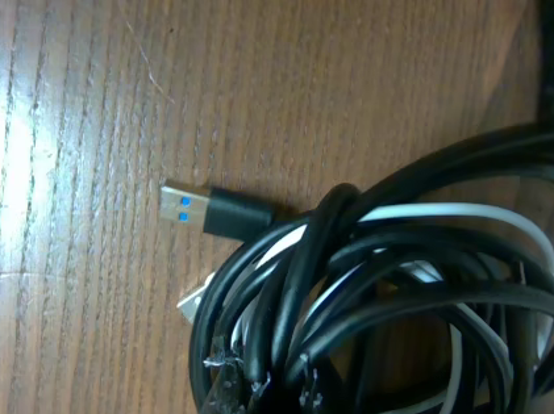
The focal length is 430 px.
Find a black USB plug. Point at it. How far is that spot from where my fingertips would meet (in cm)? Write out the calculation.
Where the fingertips would meet: pixel (262, 391), depth ≈ 9.5 cm
Black USB plug: pixel (230, 214), depth ≈ 13.1 cm
Ahead = object depth - fingertip depth = 13.1 - 9.5 = 3.6 cm
Right of the fingertips ≈ -1.0 cm
Down from the fingertips ≈ -4.1 cm
Total distance = √(ahead² + right² + down²) = √(3.6² + (-1.0)² + (-4.1)²) = 5.5 cm
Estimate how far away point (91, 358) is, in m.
0.132
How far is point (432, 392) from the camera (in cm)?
14.6
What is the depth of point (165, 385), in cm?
13.7
